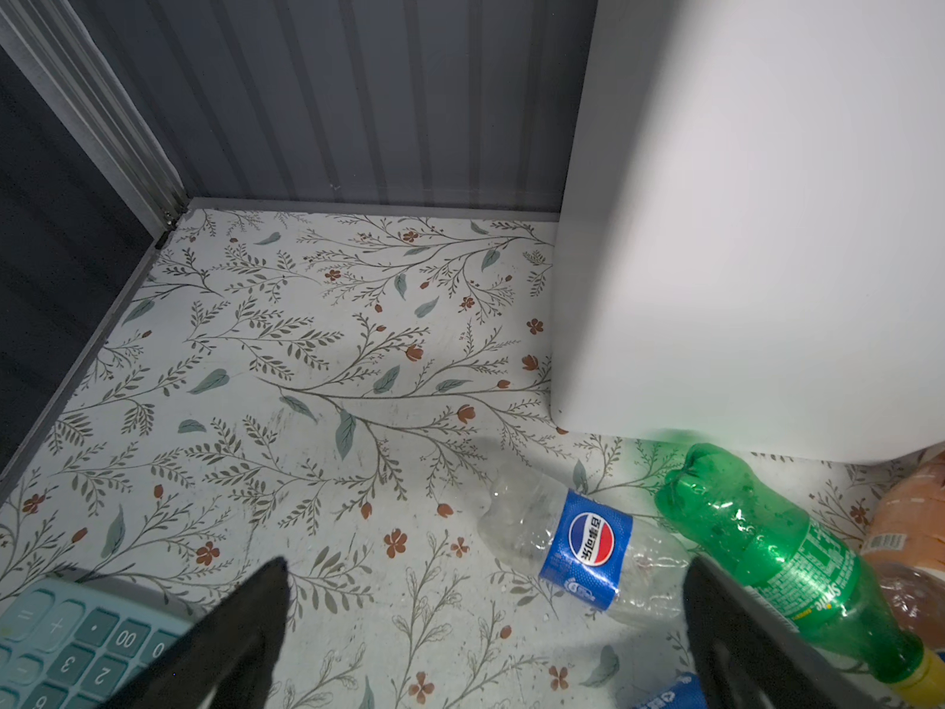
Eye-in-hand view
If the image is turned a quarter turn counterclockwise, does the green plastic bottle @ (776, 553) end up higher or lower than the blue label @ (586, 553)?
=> higher
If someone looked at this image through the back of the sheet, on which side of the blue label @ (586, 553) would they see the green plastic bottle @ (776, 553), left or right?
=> left
